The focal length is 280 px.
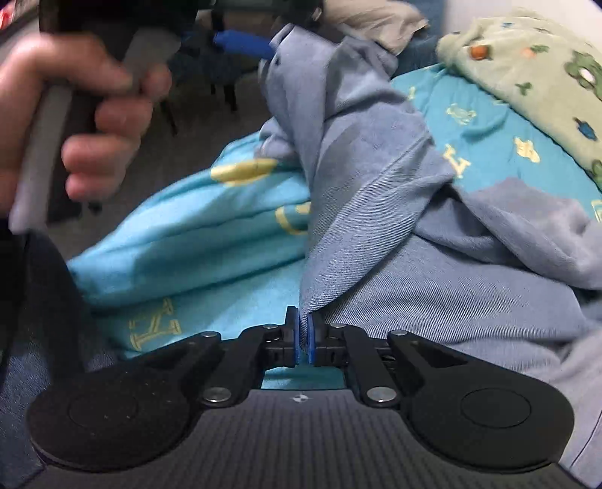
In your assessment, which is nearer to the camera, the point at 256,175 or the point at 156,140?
the point at 256,175

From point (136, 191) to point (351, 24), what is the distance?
0.994 m

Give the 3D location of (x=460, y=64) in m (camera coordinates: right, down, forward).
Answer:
(0.358, -0.415, 0.465)

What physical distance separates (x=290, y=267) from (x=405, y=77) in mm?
537

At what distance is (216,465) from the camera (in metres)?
0.035

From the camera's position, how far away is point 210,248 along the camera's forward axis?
23.7cm

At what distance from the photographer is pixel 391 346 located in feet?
0.274

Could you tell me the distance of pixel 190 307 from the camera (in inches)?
8.42

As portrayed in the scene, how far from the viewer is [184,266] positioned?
23.0 cm

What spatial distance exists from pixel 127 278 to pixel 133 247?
33 millimetres

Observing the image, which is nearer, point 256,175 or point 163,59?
point 163,59

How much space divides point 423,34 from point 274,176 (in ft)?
3.188

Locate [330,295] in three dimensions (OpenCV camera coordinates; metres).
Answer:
(0.013, 0.024, 0.133)

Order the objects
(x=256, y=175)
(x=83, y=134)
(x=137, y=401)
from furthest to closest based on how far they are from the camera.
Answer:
(x=256, y=175), (x=83, y=134), (x=137, y=401)

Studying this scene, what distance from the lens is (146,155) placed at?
1.094 metres

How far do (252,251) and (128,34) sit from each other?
0.189m

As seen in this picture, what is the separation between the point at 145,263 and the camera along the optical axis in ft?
0.758

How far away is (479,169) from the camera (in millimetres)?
296

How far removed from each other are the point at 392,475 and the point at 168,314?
8.68 inches

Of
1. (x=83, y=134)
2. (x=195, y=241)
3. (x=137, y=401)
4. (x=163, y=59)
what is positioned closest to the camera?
(x=137, y=401)

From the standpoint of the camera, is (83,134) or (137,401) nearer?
(137,401)

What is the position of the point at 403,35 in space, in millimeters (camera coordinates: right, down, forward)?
(305, -635, 631)

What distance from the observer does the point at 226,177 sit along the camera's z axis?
0.944 ft
